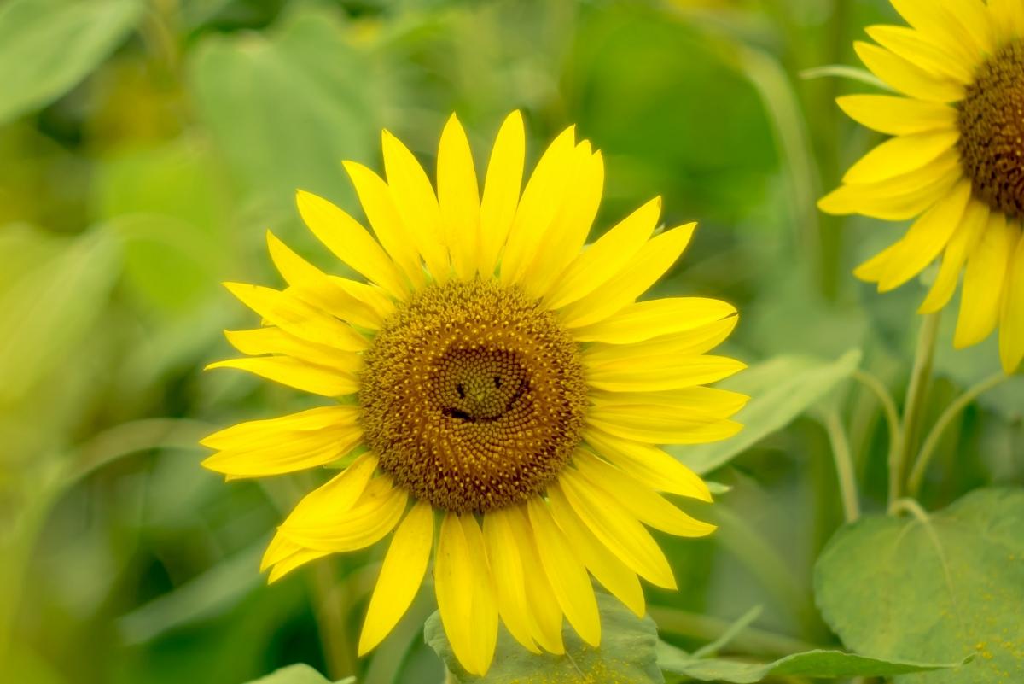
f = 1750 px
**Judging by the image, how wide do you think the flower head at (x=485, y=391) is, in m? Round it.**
about 0.17 m

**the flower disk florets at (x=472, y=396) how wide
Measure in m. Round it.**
about 0.07 m

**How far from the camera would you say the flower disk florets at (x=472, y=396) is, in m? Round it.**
about 0.57 m

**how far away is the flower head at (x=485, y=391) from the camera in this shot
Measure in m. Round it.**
about 0.57 m

